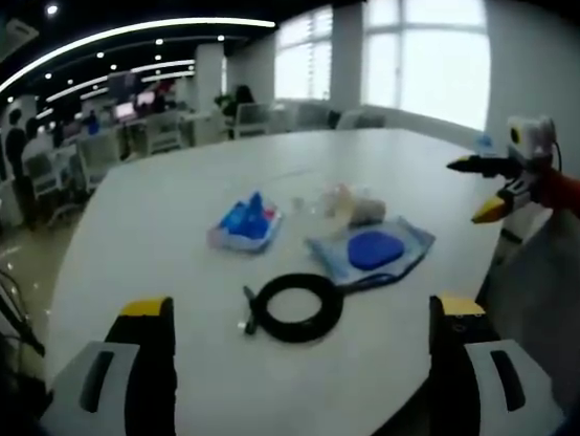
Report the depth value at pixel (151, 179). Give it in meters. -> 0.65 m
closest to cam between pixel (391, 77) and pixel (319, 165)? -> pixel (319, 165)
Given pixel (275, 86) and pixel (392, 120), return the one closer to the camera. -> pixel (392, 120)
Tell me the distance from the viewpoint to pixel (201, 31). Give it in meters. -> 3.46 m
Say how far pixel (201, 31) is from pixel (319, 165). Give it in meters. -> 5.33 m
